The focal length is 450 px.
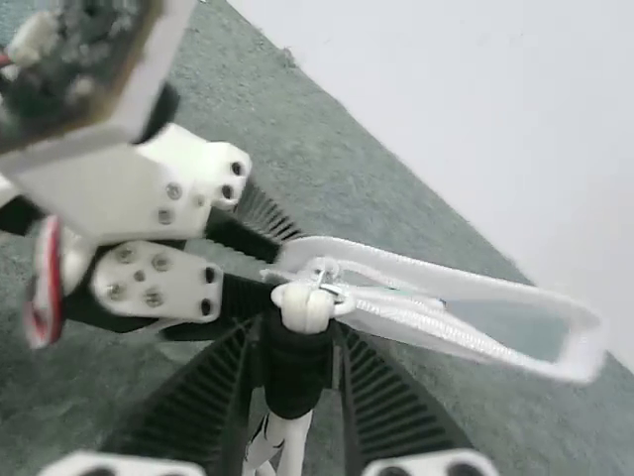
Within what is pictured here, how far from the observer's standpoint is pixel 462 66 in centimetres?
52.7

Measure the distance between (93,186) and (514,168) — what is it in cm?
50.4

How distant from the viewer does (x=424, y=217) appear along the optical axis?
1.779 ft

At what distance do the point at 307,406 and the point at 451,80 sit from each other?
19.58 inches

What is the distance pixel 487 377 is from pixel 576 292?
0.669 ft

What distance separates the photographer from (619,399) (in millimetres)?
469

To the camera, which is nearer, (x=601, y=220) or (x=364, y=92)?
(x=601, y=220)

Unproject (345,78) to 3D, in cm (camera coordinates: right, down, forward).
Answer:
(2.5, -22.4, 62.9)

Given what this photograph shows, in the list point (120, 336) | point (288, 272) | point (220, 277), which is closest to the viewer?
point (220, 277)

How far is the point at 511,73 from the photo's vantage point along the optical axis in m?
0.497

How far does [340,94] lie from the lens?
645mm

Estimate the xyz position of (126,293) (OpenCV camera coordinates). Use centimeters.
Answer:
(-5.9, 1.6, 13.1)

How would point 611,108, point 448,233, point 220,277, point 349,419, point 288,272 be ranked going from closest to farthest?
point 349,419, point 220,277, point 288,272, point 611,108, point 448,233

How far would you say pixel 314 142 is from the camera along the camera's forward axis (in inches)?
21.61

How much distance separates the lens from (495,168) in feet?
1.779

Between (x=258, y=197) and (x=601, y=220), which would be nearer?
(x=258, y=197)

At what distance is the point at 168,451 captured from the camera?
8.2 centimetres

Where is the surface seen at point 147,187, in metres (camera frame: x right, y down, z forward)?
(-0.053, -0.015, 0.132)

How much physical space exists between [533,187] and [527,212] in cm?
3.1

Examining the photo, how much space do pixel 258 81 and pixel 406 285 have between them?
48.4 cm

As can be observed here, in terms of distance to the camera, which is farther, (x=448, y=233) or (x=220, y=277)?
(x=448, y=233)

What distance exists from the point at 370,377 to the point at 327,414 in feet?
0.737

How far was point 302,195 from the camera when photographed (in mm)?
467
